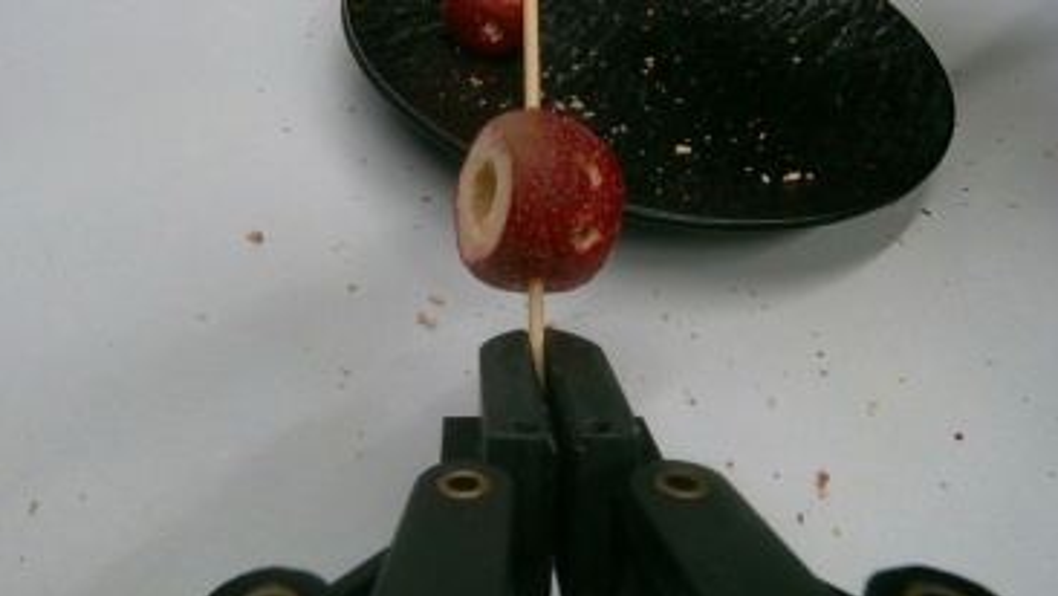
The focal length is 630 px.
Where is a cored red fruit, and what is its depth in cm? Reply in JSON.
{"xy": [542, 180], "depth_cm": 8.0}
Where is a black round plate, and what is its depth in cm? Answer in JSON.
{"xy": [770, 108], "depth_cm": 21.6}
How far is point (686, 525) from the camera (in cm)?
6.3
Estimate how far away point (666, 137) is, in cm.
20.1
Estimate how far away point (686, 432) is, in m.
0.15
